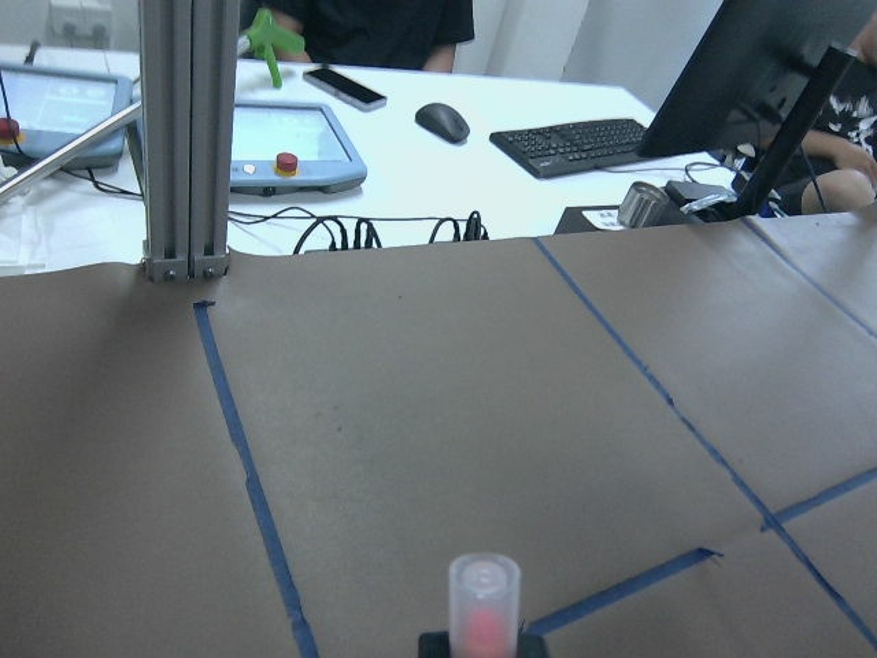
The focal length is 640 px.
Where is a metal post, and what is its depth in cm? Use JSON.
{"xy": [178, 136], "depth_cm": 46.8}
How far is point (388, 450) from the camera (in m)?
0.521
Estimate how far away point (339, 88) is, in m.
1.291
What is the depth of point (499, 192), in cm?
118.5
